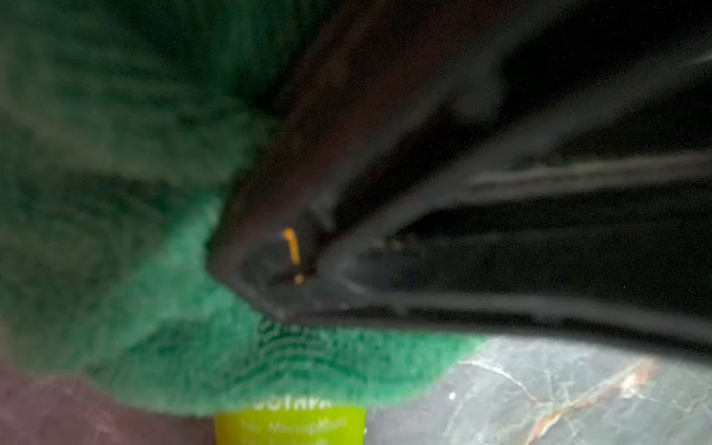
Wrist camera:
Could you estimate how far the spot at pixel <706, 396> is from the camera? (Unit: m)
0.125 meters

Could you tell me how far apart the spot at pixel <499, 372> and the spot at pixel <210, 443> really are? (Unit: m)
0.077 meters

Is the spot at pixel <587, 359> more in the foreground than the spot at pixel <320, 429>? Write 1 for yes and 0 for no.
0

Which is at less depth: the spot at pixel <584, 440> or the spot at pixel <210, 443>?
the spot at pixel <210, 443>

